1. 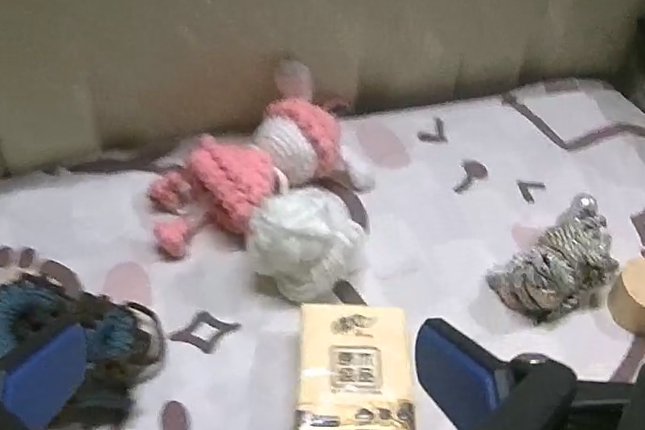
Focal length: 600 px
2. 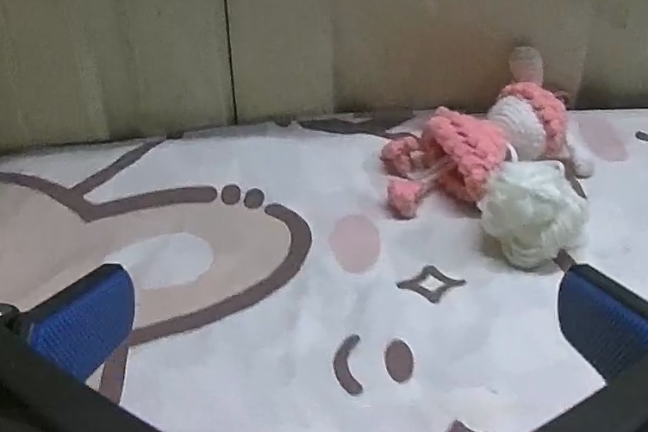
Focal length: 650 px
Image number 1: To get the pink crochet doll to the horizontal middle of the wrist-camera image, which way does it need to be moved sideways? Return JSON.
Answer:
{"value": "right"}
